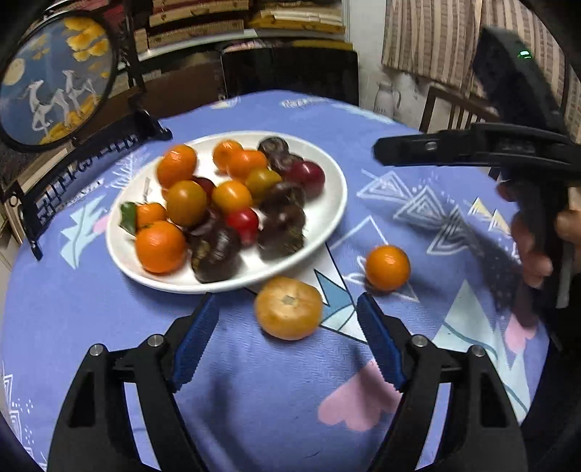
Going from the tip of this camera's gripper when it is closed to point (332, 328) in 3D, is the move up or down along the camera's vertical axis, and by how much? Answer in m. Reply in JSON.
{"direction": "down", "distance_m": 0.028}

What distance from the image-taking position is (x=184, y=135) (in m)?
0.427

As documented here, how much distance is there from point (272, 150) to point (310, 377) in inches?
9.92

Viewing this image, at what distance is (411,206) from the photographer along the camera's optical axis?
0.764ft

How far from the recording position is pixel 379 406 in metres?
0.104

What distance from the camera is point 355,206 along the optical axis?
0.773 feet

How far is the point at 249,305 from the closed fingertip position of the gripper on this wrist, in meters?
0.046

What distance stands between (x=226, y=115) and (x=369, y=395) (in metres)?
0.598

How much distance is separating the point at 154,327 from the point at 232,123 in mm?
436

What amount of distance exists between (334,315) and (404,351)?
0.087m

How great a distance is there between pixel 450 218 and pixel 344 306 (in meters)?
0.180

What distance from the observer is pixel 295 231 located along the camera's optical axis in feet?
0.530

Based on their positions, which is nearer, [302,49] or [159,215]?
[159,215]

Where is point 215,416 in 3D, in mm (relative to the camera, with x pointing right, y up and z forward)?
(-47, -114, 104)

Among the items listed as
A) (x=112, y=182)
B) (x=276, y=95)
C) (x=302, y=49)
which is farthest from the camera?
(x=302, y=49)

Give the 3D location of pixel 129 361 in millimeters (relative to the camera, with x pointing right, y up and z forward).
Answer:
(-62, -48, 61)

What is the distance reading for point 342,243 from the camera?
20.1cm

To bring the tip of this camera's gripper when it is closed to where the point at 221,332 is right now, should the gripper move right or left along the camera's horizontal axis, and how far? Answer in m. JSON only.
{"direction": "left", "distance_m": 0.048}

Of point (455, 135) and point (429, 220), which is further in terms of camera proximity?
point (429, 220)

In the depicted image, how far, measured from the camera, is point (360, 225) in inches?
8.53

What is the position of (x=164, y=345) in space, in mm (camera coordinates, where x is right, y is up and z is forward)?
(-47, -41, 70)

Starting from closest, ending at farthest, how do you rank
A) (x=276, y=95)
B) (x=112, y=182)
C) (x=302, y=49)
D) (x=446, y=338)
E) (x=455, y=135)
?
(x=455, y=135) < (x=446, y=338) < (x=112, y=182) < (x=276, y=95) < (x=302, y=49)

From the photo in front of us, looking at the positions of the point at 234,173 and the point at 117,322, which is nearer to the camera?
the point at 117,322

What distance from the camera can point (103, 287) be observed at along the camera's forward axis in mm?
168

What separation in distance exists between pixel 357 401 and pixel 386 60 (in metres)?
1.717

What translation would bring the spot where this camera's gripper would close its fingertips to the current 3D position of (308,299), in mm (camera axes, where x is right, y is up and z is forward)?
(13, -2, 3)

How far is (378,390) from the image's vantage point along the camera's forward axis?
0.112m
